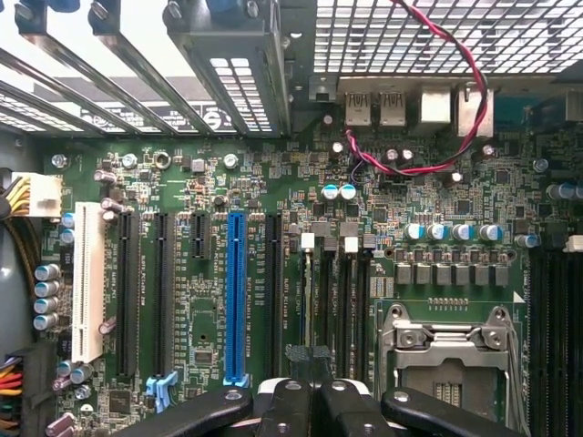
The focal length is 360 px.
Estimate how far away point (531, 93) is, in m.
0.180
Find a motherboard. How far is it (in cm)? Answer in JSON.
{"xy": [221, 257], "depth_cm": 20.5}
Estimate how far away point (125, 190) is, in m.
0.208
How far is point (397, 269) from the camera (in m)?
0.197
